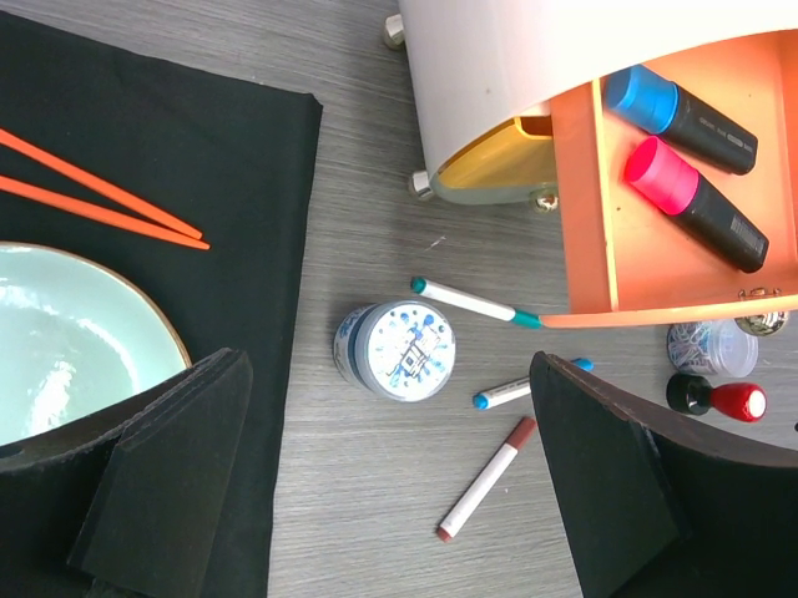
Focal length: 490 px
If the robot shifts sideways to the camera's left, does it go away from or toward the pink highlighter @ (697, 203)?
(A) away from
(B) toward
Answer: (A) away from
Suppose the image is cut down the middle and the two halves trade places. Would the pink highlighter @ (697, 203) then sit in the right-hand half?
(A) no
(B) yes
Answer: (A) no
If a printed copy of the photo were rotated by 180 degrees once, where would the blue highlighter @ (680, 115) be, left or right?
(A) left
(B) right
Answer: (A) left
